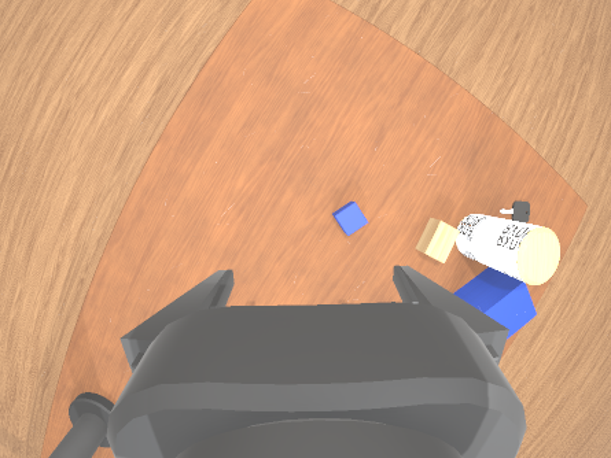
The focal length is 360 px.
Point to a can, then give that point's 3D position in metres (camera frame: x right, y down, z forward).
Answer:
(510, 247), at (0.181, 0.015, 0.280)

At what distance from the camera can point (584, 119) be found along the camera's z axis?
988 mm

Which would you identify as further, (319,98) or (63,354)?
(63,354)

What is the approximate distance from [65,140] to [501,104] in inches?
54.30

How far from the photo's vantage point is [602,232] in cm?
104.7

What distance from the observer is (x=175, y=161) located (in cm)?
37.0

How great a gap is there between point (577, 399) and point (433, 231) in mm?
1538

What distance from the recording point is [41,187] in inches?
36.77

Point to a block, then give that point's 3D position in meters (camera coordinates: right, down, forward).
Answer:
[350,218], at (0.046, -0.011, 0.362)

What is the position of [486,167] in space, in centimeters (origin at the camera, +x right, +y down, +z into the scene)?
(21.7, -7.5, 38.8)

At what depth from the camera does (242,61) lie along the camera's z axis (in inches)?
14.17

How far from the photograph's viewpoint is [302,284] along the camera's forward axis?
0.395 m

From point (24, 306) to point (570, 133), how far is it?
6.695 feet

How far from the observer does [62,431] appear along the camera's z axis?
0.409 m

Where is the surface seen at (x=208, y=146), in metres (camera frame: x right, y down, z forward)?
(-0.105, -0.090, 0.370)

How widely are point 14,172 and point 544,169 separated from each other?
1408 mm

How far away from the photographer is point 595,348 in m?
1.116

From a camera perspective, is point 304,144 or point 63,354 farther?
point 63,354

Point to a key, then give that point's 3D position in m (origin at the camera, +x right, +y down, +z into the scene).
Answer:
(519,211), at (0.269, -0.023, 0.393)
